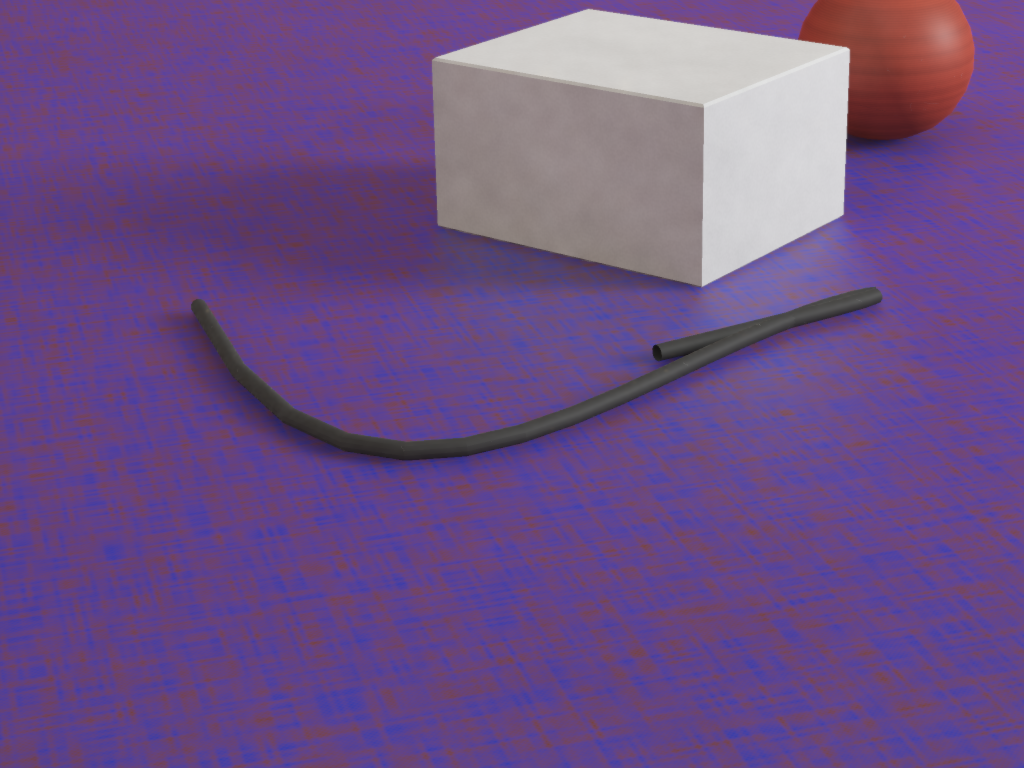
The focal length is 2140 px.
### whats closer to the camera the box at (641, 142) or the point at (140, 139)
box at (641, 142)

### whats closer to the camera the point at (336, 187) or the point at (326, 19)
point at (336, 187)

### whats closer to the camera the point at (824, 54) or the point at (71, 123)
point at (824, 54)

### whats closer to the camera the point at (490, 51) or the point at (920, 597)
point at (920, 597)

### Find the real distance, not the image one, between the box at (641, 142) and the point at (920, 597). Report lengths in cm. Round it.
21

